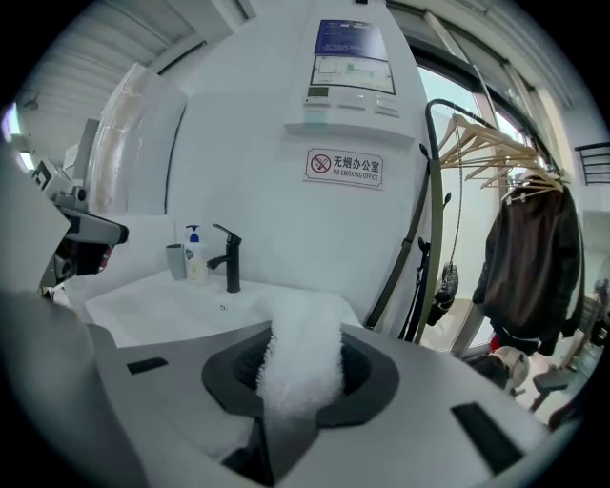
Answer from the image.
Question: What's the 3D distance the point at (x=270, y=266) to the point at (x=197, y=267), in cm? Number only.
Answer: 24.9

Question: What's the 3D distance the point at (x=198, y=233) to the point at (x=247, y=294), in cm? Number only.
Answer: 26.0

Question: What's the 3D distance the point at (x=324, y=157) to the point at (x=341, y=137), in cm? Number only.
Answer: 9.4

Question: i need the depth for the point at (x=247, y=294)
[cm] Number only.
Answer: 43.0

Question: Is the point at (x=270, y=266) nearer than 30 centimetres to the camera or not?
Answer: nope

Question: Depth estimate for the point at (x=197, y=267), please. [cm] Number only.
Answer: 40.6

